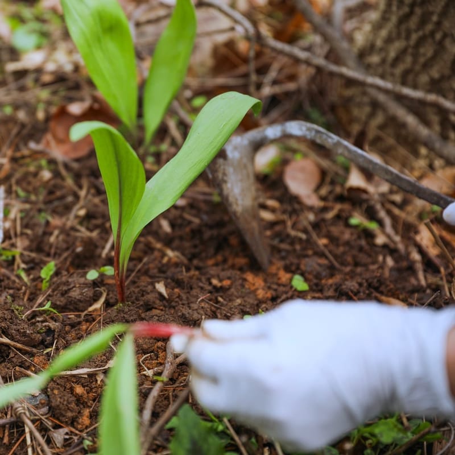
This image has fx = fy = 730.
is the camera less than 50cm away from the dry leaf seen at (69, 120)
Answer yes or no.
no

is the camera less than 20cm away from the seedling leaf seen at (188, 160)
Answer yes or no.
no

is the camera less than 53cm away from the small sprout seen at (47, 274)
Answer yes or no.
no

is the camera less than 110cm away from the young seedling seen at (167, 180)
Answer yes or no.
yes

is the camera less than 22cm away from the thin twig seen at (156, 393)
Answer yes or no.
no

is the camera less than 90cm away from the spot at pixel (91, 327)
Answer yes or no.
yes

